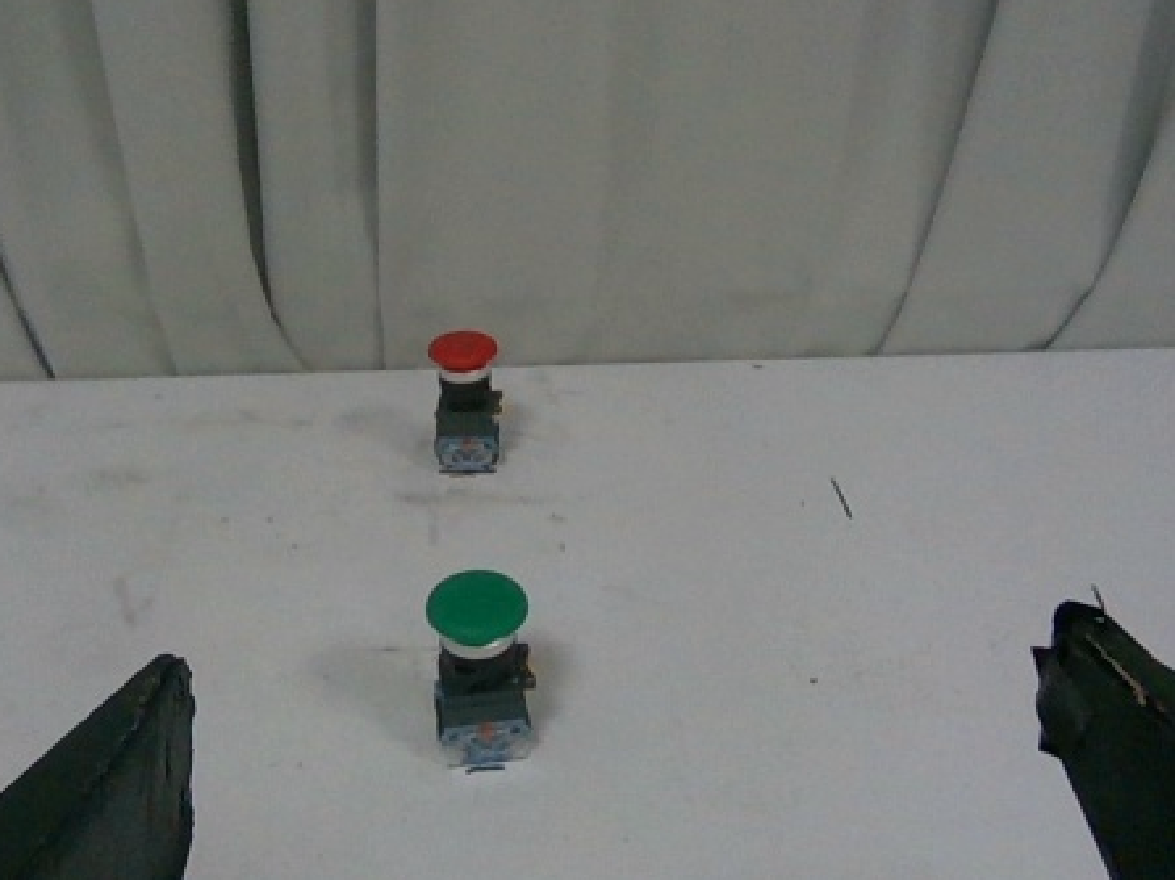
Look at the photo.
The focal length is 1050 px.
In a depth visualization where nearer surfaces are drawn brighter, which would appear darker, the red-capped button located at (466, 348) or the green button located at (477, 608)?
The red-capped button
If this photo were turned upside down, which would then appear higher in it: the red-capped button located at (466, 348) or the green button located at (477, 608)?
The green button
